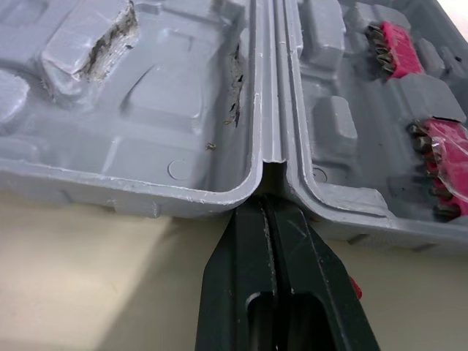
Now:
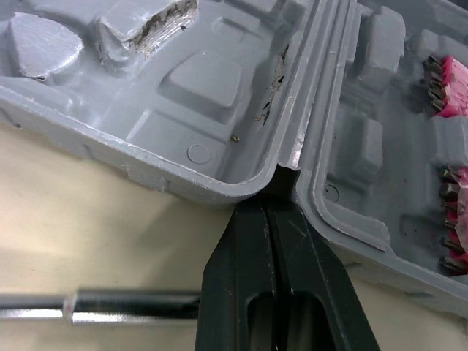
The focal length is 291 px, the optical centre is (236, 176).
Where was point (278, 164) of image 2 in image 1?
moved
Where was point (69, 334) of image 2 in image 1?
out of view
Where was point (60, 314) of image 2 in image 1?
out of view
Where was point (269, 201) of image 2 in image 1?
on the gripper
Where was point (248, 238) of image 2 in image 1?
on the gripper
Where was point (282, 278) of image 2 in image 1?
on the gripper
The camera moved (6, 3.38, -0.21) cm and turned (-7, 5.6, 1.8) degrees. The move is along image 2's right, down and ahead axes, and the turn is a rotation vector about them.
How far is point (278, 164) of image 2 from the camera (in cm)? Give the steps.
Match in image 1: it moved, so can't triangulate
Depth by eye ≈ 8.4 cm
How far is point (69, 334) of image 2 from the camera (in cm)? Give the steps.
Match in image 1: out of view, so can't triangulate
Depth by eye ≈ 7.3 cm
